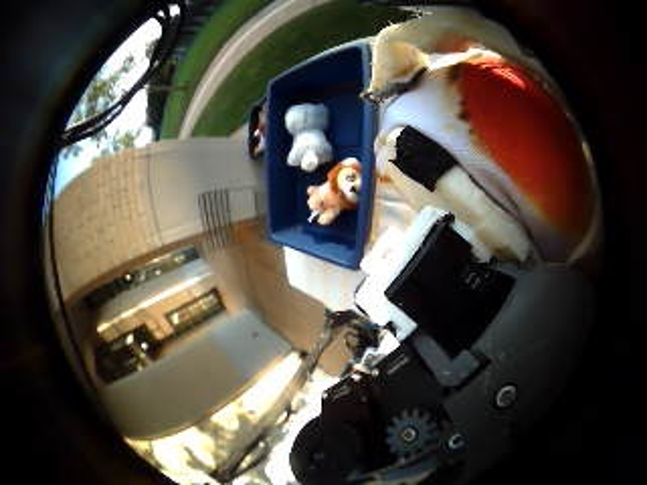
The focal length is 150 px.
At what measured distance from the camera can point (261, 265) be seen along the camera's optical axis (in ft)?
7.655

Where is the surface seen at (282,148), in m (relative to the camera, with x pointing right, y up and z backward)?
(-0.092, 0.211, -0.317)

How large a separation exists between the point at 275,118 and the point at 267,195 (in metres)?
0.181

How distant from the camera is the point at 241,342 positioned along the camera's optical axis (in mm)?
2881

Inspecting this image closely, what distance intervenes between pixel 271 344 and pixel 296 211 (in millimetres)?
3674

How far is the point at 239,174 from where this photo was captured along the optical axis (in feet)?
4.141

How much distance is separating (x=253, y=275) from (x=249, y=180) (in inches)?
77.33

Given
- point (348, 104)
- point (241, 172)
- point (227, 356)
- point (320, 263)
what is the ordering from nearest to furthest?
point (348, 104)
point (320, 263)
point (241, 172)
point (227, 356)

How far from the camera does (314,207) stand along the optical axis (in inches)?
11.73

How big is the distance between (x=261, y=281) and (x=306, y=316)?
1061 millimetres

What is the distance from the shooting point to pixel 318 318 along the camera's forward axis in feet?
6.117

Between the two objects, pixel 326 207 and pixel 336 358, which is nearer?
pixel 326 207

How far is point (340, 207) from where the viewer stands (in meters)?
0.286

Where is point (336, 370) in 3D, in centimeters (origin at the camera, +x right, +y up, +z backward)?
(26.8, -236.3, -214.7)

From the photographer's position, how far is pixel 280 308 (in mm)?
2470

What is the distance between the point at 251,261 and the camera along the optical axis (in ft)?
8.350

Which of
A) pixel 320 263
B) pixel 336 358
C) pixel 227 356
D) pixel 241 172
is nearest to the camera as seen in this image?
pixel 320 263

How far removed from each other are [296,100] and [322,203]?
0.933ft

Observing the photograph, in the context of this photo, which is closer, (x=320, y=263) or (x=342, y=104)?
(x=342, y=104)

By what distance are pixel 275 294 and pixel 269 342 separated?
1643 mm

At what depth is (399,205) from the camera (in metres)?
0.263

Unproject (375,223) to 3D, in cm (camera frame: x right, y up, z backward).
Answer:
(11.0, 3.1, -30.2)
